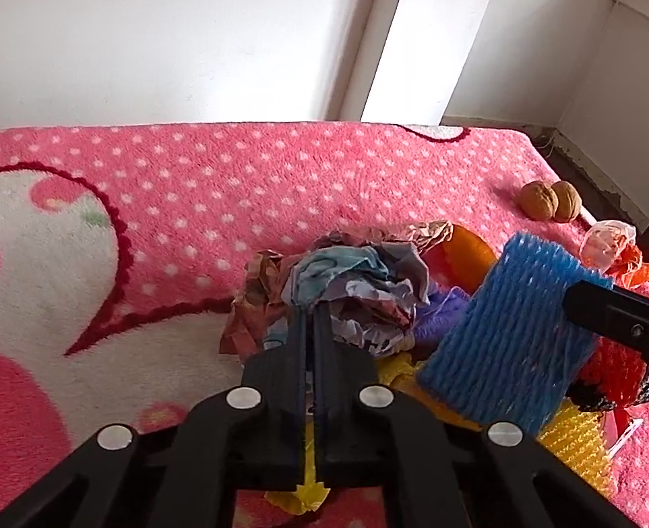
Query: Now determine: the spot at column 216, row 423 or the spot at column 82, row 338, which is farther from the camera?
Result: the spot at column 82, row 338
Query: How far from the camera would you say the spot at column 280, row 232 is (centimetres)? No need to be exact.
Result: 24 cm
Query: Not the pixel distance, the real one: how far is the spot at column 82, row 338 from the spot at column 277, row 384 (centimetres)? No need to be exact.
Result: 12 cm
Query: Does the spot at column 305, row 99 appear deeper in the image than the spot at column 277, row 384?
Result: yes
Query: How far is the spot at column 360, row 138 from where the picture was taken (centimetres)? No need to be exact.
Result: 31 cm
